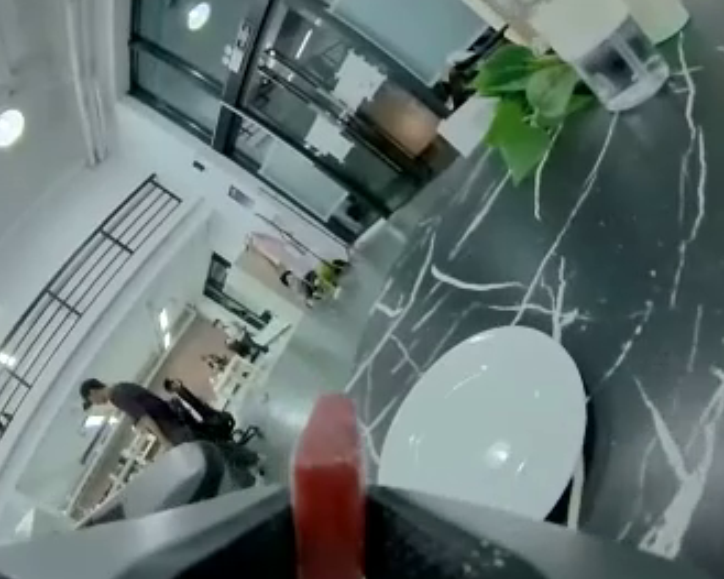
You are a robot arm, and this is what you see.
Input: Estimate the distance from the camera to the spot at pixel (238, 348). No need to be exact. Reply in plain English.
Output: Close to 5.3 m.
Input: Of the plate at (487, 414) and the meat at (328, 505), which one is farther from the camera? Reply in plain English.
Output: the plate
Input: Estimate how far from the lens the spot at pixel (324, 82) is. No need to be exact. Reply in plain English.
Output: 3.5 m or so.
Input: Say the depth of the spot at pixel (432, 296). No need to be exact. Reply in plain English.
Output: Roughly 0.4 m from the viewpoint.
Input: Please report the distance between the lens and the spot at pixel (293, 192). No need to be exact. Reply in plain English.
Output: Around 4.9 m.
